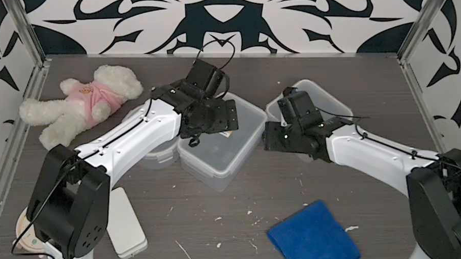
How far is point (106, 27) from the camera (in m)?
1.180
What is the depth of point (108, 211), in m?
0.507
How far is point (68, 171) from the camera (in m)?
0.530
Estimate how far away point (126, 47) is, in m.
1.242
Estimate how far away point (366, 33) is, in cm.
121.5
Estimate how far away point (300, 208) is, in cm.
91.2
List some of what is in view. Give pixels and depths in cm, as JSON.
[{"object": "blue cleaning cloth", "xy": [316, 245], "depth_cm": 85.1}, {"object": "white teddy bear pink shirt", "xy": [78, 105], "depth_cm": 100.0}]
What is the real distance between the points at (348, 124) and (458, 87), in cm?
52.7
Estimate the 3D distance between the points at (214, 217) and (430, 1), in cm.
85.6
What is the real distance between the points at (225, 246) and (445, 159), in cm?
50.9
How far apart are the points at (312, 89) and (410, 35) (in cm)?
40.7
